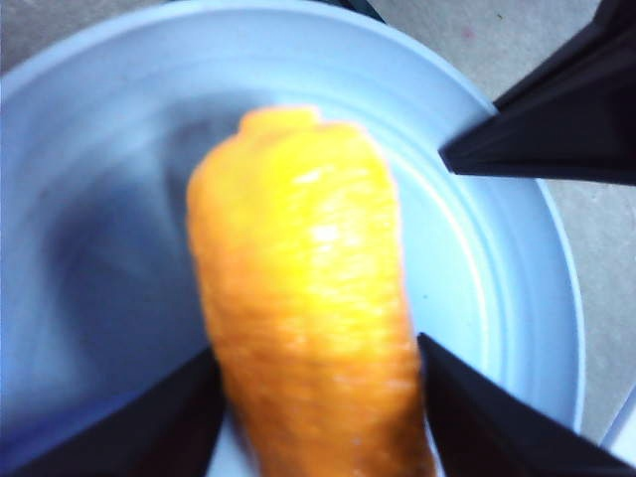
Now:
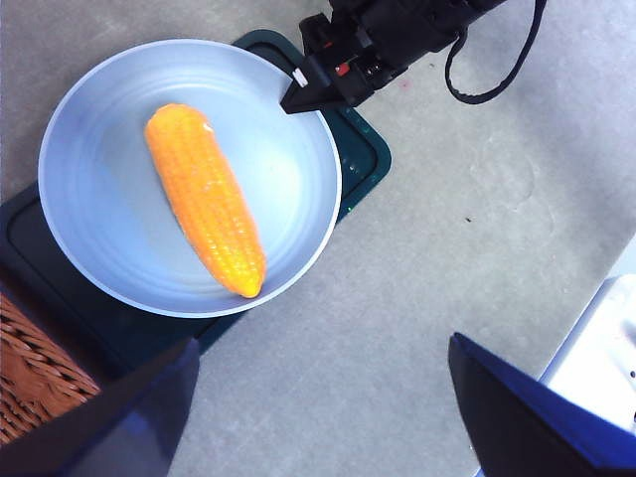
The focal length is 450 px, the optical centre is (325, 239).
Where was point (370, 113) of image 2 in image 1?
hidden
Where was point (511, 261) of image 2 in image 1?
[589, 261]
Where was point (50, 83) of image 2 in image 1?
out of view
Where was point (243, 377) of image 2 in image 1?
hidden
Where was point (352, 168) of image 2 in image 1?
hidden
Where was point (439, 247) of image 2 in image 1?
hidden
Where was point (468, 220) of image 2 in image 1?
hidden
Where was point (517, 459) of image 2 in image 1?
on the gripper
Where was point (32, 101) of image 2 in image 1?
out of view
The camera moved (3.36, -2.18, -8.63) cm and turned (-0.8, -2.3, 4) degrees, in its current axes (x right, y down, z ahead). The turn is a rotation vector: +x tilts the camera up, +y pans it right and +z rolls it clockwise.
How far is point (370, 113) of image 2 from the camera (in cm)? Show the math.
Match in image 1: hidden, so can't triangulate
Estimated depth ≈ 39.5 cm
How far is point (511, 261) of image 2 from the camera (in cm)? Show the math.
Match in image 1: (589, 261)
Lens distortion: small
With the camera's turn undone = (589, 261) rotated by (0.8, 2.3, -4) degrees = (614, 236)
Parallax in x = 614 - 511 = 103 px
Pixels from centre = 614 - 325 = 289 px
Depth = (focal length · move right - pixels from centre · move ahead) / parallax = (450 · 3.36 - 289 · (-8.63)) / 103 = (1512 - (-2494.07)) / 103 = 4006.07 / 103 = 38.9 cm
